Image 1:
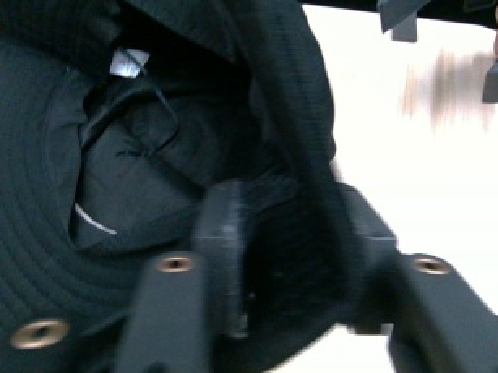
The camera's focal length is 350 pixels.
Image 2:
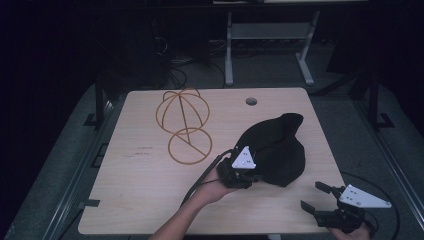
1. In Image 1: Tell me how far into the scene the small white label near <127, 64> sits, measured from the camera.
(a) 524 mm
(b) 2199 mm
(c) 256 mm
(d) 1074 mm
(c)
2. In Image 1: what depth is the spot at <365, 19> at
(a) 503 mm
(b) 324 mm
(b)
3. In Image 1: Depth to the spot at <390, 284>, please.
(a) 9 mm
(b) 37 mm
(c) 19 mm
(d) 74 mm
(d)
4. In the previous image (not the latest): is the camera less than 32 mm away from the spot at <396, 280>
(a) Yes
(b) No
(b)
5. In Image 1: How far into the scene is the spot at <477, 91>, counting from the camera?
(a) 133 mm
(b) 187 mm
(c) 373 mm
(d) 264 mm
(d)
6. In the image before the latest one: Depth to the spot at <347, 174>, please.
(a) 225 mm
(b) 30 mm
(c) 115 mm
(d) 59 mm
(a)
